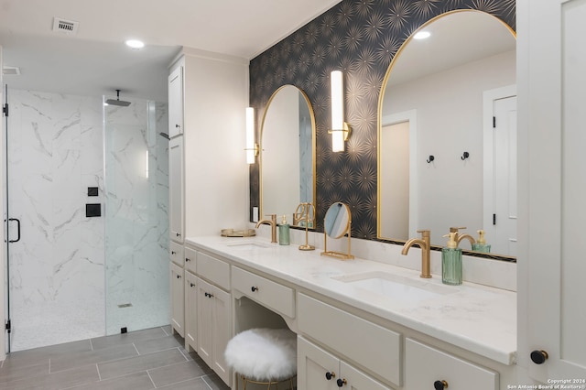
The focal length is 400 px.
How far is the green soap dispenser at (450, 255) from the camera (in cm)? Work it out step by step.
Opposite edges: (452, 232), (451, 285)
True size ≈ 20.3 cm
Size in pixels = √((452 - 451)² + (285 - 232)²) = 53 px
Depth = focal length · true size / size in pixels = 400 · 20.3 / 53 = 153.2 cm
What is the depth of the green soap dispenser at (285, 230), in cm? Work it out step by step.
Opposite edges: (283, 215), (284, 245)
True size ≈ 20.0 cm
Size in pixels = √((284 - 283)² + (245 - 215)²) = 30 px
Depth = focal length · true size / size in pixels = 400 · 20.0 / 30 = 266.7 cm
